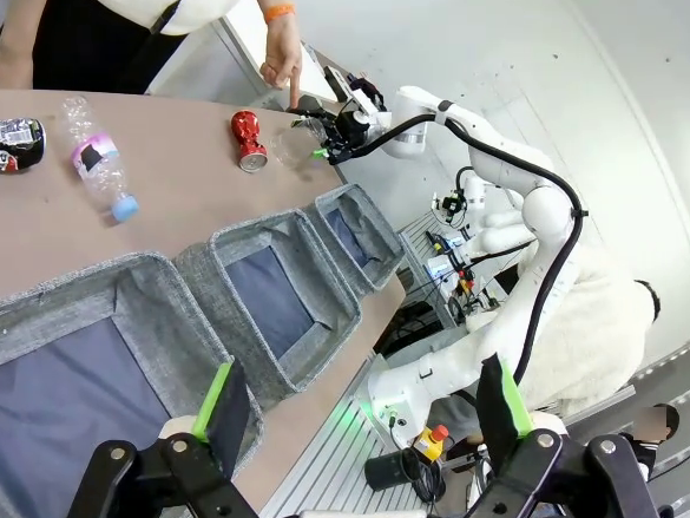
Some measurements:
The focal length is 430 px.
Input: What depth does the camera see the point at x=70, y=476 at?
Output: 27.9 cm
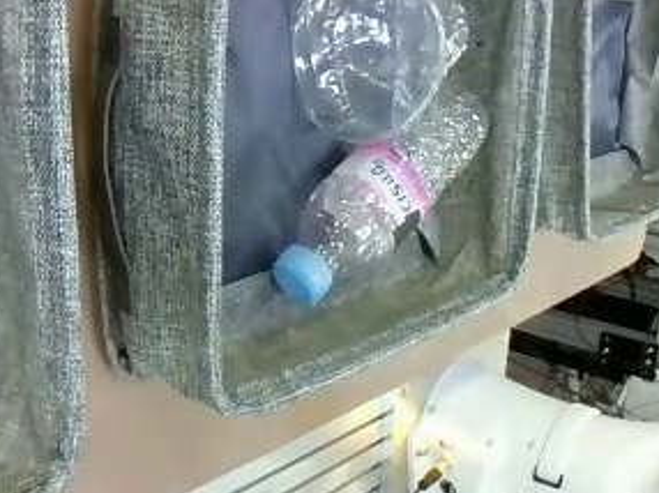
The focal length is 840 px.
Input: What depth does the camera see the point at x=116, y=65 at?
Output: 33.7 cm
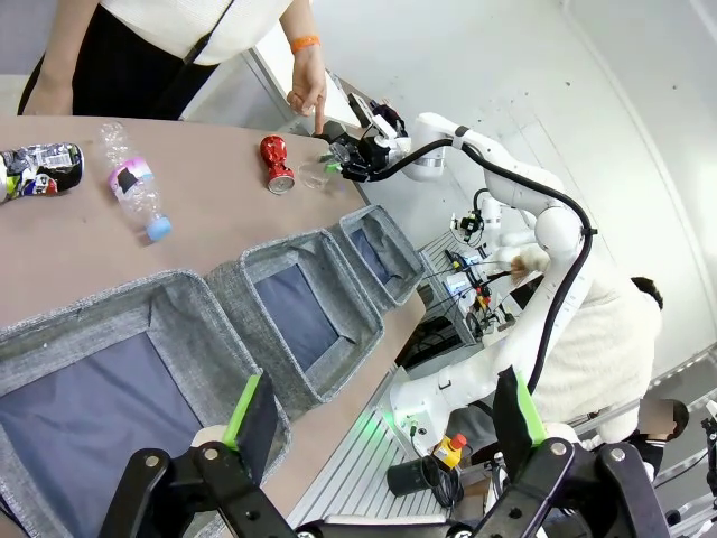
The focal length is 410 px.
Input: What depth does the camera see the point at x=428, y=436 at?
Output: 101.5 cm
